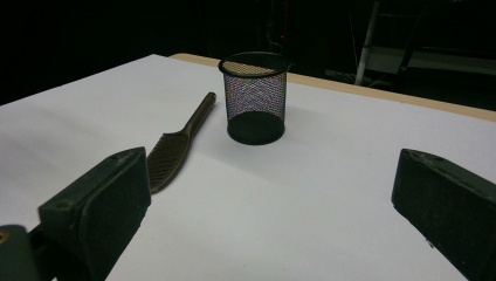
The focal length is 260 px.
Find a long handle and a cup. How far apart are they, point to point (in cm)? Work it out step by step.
Long handle: at (204, 109), depth ≈ 39.4 cm
Cup: at (247, 118), depth ≈ 31.9 cm
Gap in the image plane ≈ 7.0 cm
Depth gap = 39.4 − 31.9 = 7.5 cm
Straight-line distance = √(gap in the image plane² + depth gap²) = √(7.0² + 7.5²) = 10.3 cm
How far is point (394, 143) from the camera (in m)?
0.33
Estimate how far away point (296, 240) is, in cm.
22.5
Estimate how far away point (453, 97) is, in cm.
88.3
